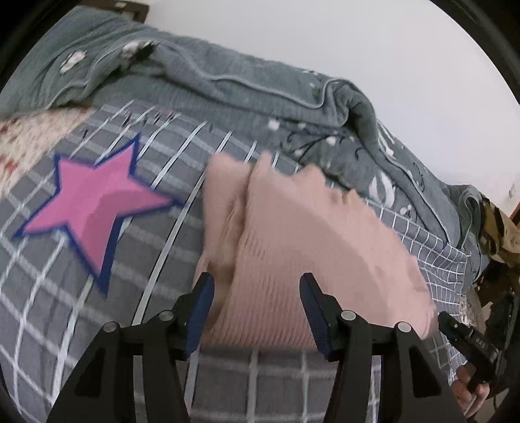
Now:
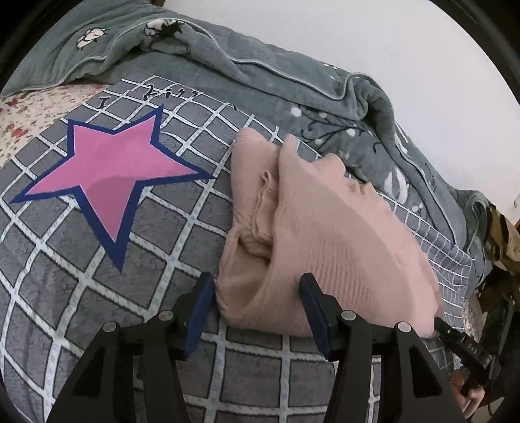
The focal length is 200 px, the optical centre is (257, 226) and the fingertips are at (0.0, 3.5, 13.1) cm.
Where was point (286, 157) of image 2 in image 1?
[257, 178]
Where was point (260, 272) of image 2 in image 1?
[225, 296]
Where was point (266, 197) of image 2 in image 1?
[233, 222]
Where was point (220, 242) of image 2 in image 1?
[191, 270]
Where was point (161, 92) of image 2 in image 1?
[138, 120]
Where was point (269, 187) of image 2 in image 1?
[237, 212]
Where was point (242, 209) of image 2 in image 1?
[212, 236]
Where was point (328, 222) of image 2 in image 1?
[297, 240]
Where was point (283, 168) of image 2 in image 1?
[252, 190]
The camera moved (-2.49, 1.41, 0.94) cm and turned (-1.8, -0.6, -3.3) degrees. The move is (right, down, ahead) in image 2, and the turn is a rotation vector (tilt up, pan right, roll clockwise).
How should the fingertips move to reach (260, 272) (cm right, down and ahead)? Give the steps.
In image 1: (225, 296)
Lens distortion: small
Without the rotation = (225, 296) rotated by (1.8, 0.6, 3.3) degrees = (224, 287)
Parallax in x = 224 - 260 = -36 px
Pixels from centre = 224 - 257 = -33 px
Depth = (focal length × move right - pixels from centre × move ahead) / parallax = (200 × (-2.49) - (-33) × 0.94) / (-36) = (-498 - (-31.02)) / (-36) = -466.98 / (-36) = 13.0 cm
Right of the camera = (x - centre x) × depth / focal length = (260 - 257) × 13.0 / 200 = 0.2 cm
Down from the camera = (y - centre y) × depth / focal length = (272 - 226) × 13.0 / 200 = 3.0 cm
From the fingertips = (right, down, depth) - fingertips = (0.2, 3.0, 13.0) - (0.0, 3.5, 13.1) = (0.2, -0.5, -0.1) cm
Would closing now pinch that exact spot? yes
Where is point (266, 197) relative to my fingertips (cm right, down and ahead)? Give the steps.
In image 1: (233, 222)
Lens distortion: small
Without the rotation = (233, 222) rotated by (1.8, 0.6, 3.3) degrees = (236, 214)
Parallax in x = 236 - 266 = -30 px
Pixels from centre = 236 - 257 = -21 px
Depth = (focal length × move right - pixels from centre × move ahead) / parallax = (200 × (-2.49) - (-21) × 0.94) / (-30) = (-498 - (-19.74)) / (-30) = -478.26 / (-30) = 15.9 cm
Right of the camera = (x - centre x) × depth / focal length = (266 - 257) × 15.9 / 200 = 0.7 cm
Down from the camera = (y - centre y) × depth / focal length = (197 - 226) × 15.9 / 200 = -2.3 cm
From the fingertips = (right, down, depth) - fingertips = (0.7, -2.3, 15.9) - (0.0, 3.5, 13.1) = (0.7, -5.8, 2.8) cm
Would closing now pinch that exact spot? no
